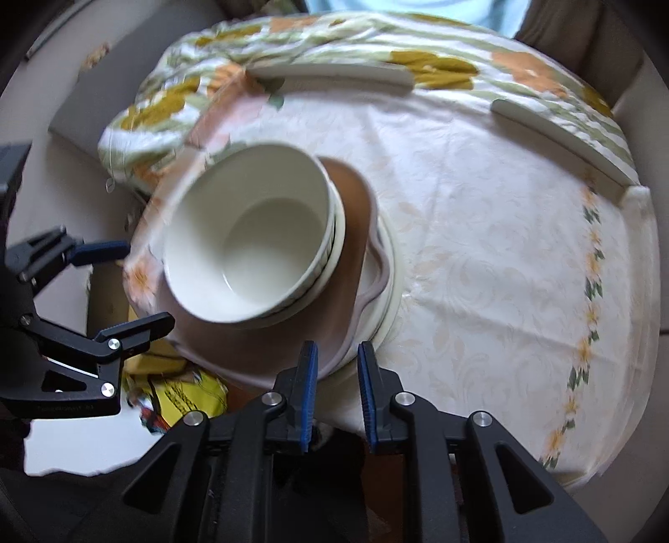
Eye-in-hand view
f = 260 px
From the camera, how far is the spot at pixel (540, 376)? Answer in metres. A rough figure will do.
0.17 m.
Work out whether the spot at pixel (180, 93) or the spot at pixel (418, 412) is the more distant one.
The spot at pixel (180, 93).
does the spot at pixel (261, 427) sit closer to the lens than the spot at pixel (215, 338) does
Yes.
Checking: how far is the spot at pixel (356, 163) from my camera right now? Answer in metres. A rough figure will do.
0.25 m.
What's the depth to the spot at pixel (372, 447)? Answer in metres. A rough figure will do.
0.07 m.
